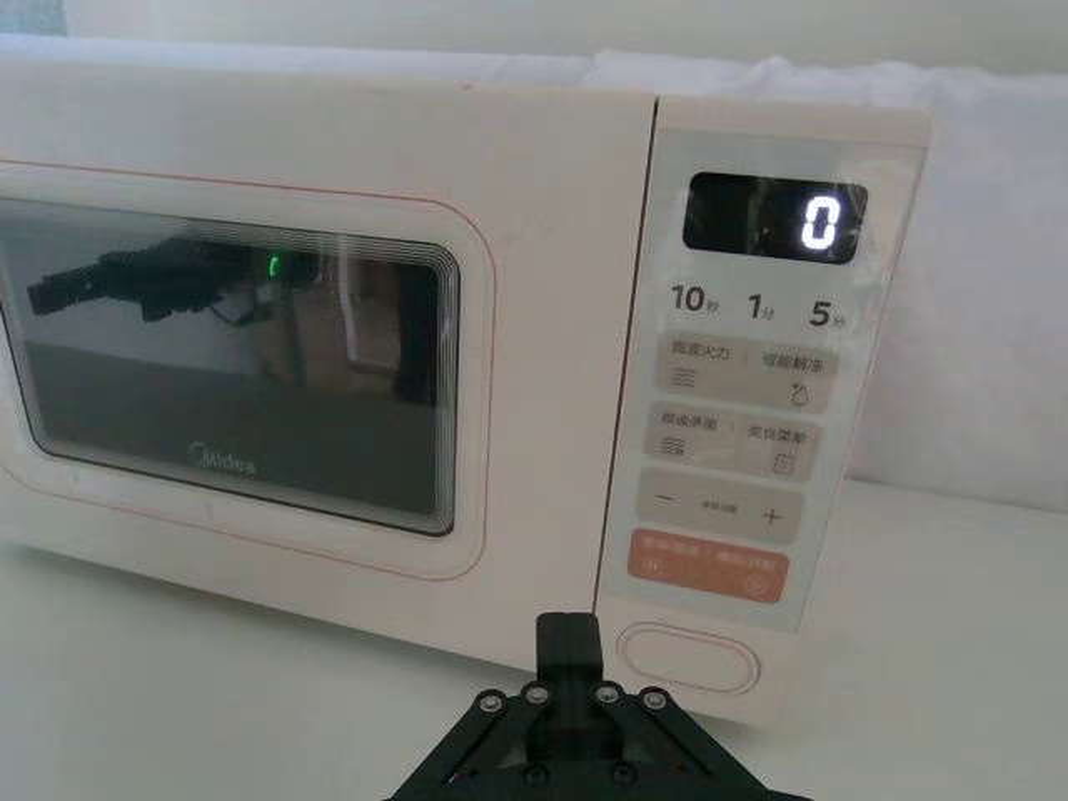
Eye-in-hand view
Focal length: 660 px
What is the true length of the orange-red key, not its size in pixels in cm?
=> About 5.9 centimeters.
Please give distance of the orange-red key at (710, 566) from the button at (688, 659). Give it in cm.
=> About 4.6 centimeters.
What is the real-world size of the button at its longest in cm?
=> About 5.7 centimeters.
